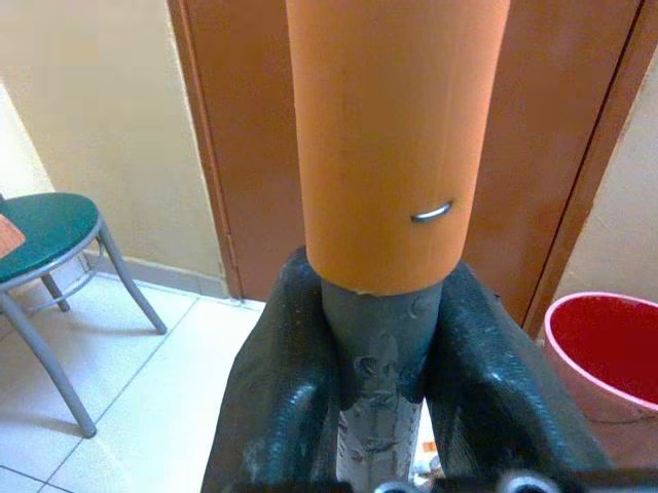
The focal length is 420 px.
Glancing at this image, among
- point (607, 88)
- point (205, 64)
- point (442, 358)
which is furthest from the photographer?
point (205, 64)

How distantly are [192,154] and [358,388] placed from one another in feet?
3.35

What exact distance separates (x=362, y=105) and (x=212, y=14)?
0.90 meters

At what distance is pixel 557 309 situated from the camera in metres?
0.83

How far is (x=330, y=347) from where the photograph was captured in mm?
68

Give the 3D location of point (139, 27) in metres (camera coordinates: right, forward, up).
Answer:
(-0.403, 0.864, 0.463)

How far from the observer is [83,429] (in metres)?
0.90

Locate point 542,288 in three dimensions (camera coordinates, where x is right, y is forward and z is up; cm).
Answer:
(48.1, 95.2, -9.2)

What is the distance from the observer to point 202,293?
1275 millimetres

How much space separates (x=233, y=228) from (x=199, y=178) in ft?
0.51

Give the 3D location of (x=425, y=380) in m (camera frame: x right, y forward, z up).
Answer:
(0.017, 0.078, -0.025)

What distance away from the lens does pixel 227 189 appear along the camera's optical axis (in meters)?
1.03

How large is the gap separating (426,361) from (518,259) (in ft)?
3.11

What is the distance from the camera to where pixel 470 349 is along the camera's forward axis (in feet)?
0.20

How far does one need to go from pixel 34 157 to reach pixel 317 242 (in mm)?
1420

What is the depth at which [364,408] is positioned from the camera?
79 mm

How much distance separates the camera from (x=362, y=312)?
2.47 inches

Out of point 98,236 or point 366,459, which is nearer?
point 366,459

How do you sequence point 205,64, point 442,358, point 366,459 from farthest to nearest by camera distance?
point 205,64
point 366,459
point 442,358

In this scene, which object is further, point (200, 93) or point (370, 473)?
point (200, 93)

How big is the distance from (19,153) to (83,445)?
0.80 m

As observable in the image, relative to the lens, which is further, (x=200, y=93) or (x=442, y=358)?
(x=200, y=93)

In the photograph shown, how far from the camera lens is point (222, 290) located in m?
1.25
